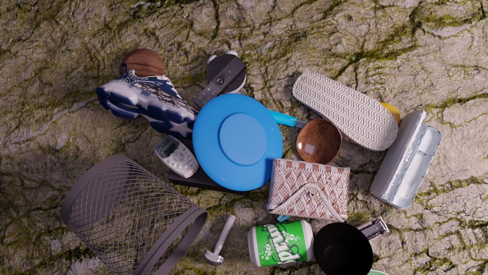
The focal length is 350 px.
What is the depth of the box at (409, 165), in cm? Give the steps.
Edges: (425, 112), (384, 201)
Real size across the view ~ 21.7 cm
Size in pixels = sqrt((425 - 384)**2 + (201 - 112)**2) = 98 px
Distance = focal length * real size / size in pixels = 350 * 21.7 / 98 = 77.5 cm
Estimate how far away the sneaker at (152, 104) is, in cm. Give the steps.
Edges: (96, 88), (193, 125)
Real size across the view ~ 24.3 cm
Size in pixels = sqrt((193 - 96)**2 + (125 - 88)**2) = 104 px
Distance = focal length * real size / size in pixels = 350 * 24.3 / 104 = 81.8 cm
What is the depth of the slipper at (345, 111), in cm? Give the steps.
Edges: (293, 84), (395, 138)
Real size across the view ~ 27.1 cm
Size in pixels = sqrt((395 - 293)**2 + (138 - 84)**2) = 115 px
Distance = focal length * real size / size in pixels = 350 * 27.1 / 115 = 82.5 cm
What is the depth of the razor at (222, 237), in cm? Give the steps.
Edges: (229, 214), (214, 265)
Real size across the view ~ 12.2 cm
Size in pixels = sqrt((229 - 214)**2 + (265 - 214)**2) = 53 px
Distance = focal length * real size / size in pixels = 350 * 12.2 / 53 = 80.6 cm
